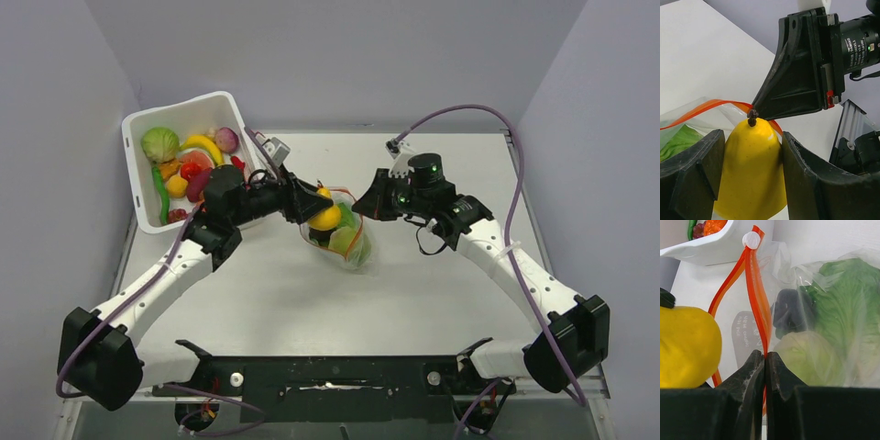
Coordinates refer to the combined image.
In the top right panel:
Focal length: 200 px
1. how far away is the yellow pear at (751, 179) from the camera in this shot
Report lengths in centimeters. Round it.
Approx. 13 cm.
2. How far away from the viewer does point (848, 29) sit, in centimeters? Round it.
Approx. 21 cm.
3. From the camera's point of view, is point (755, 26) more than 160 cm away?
No.
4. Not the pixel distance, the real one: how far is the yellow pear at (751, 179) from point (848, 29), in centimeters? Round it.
Approx. 18 cm.
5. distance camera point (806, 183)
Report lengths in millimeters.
Approx. 67 mm.
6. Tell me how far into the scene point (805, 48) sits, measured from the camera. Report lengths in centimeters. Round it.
Approx. 20 cm.
